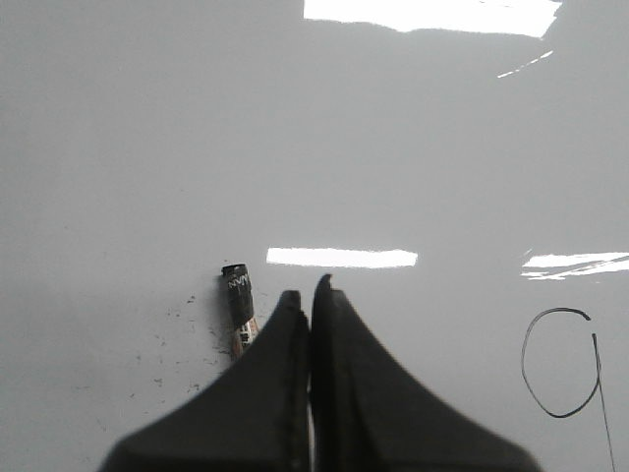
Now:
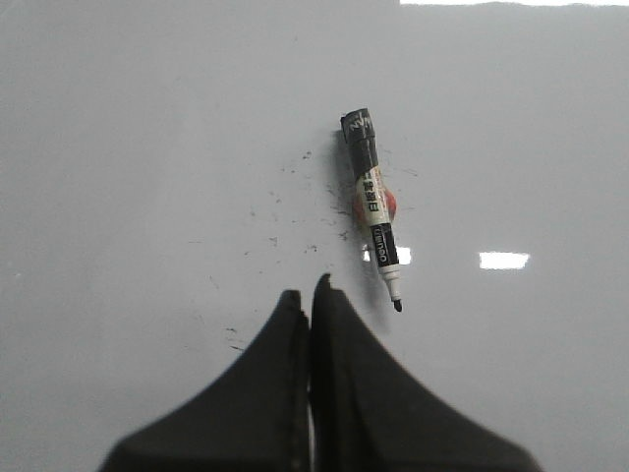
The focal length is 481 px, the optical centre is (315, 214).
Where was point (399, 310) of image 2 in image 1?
hidden
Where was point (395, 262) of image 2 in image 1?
hidden
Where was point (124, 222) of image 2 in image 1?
[9, 371]
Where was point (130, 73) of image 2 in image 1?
[14, 220]
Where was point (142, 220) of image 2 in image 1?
[28, 368]
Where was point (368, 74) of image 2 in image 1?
[247, 224]
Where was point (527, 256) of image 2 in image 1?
hidden
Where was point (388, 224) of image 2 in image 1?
hidden
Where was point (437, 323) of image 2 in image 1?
hidden
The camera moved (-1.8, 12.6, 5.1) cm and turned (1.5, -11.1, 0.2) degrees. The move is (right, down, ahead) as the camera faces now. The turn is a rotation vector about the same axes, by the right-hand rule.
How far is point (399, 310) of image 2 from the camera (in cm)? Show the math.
Match in image 1: hidden, so can't triangulate
Depth ~ 33.2 cm
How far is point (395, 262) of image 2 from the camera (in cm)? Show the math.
Match in image 1: hidden, so can't triangulate
Depth ~ 32.2 cm
